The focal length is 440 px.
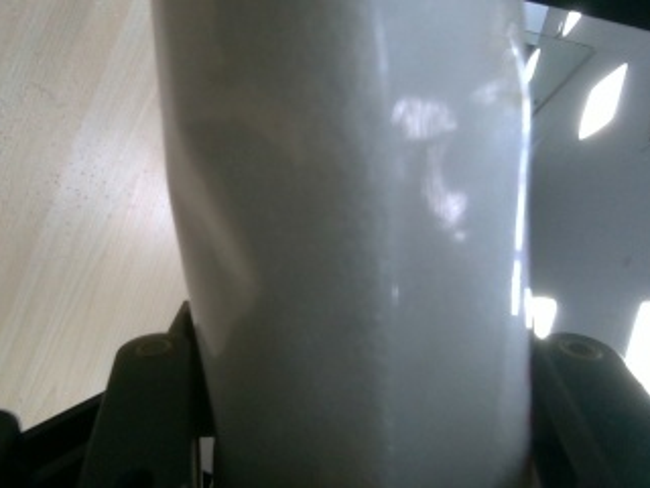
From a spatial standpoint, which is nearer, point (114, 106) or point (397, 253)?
point (397, 253)

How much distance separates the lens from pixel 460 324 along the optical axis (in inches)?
2.60

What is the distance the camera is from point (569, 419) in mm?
64

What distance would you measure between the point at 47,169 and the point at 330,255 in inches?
7.87

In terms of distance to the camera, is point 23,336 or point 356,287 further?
point 23,336

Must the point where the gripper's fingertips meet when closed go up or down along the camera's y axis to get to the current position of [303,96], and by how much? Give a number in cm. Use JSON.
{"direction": "up", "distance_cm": 2.8}

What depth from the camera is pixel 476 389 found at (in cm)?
6.7

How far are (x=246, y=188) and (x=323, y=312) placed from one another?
0.020 meters

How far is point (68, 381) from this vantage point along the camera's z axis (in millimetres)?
284

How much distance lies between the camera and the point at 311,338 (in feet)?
0.204

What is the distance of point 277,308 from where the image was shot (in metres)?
0.063

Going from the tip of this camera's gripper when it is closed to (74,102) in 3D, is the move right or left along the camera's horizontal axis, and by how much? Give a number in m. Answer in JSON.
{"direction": "left", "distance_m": 0.124}

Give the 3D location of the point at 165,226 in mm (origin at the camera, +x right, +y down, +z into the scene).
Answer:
(-130, -14, 351)

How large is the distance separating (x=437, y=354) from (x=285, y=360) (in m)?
0.022

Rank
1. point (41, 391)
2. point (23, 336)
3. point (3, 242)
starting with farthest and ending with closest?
point (41, 391) > point (23, 336) > point (3, 242)

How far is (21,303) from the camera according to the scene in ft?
0.709

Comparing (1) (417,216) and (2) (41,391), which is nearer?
(1) (417,216)

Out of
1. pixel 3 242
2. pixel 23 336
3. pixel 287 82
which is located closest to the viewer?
pixel 287 82

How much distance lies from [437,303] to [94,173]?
0.761ft

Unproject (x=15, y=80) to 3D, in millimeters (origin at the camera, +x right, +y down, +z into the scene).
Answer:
(-126, -66, 170)

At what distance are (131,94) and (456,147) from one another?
0.783 feet

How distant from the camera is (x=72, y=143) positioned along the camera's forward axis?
21.4cm

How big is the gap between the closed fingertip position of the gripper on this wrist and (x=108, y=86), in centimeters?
18.7

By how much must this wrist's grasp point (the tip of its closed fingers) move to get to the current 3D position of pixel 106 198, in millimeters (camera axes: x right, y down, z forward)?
(-134, -36, 145)

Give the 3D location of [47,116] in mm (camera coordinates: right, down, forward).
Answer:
(-127, -58, 193)

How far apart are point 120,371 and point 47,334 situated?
0.220 metres

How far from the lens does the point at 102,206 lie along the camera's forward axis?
0.257 m
